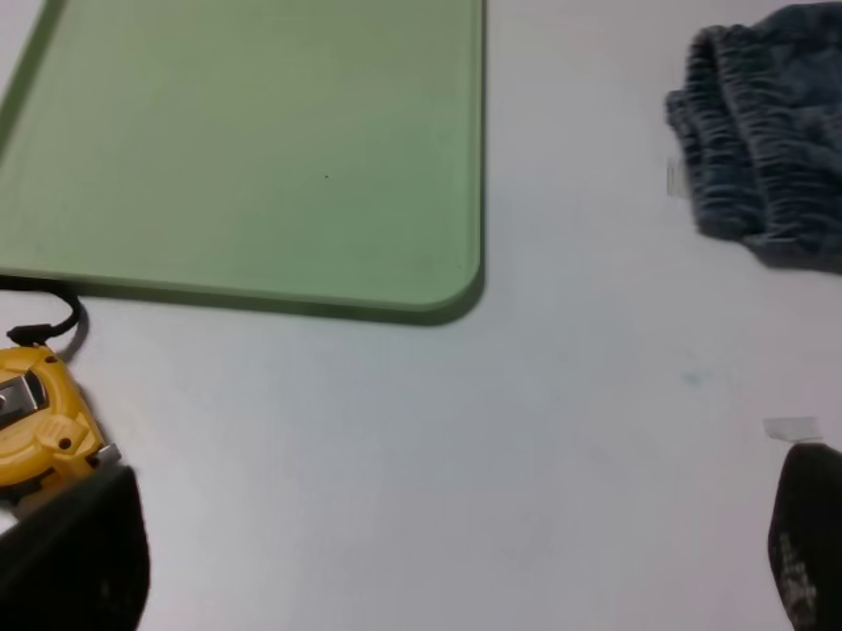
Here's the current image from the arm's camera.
How far do I need to slide sideways to line up with the waistband at pixel (770, 146)? Roughly is fine. Answer: 19 cm right
How far do I need to slide sideways to line up with the yellow tape measure at pixel (40, 421)? Roughly is fine. Answer: 16 cm left
In the approach direction, what's the distance between the fingertips and the yellow tape measure at pixel (40, 421)? Roughly is fine. Answer: roughly 19 cm
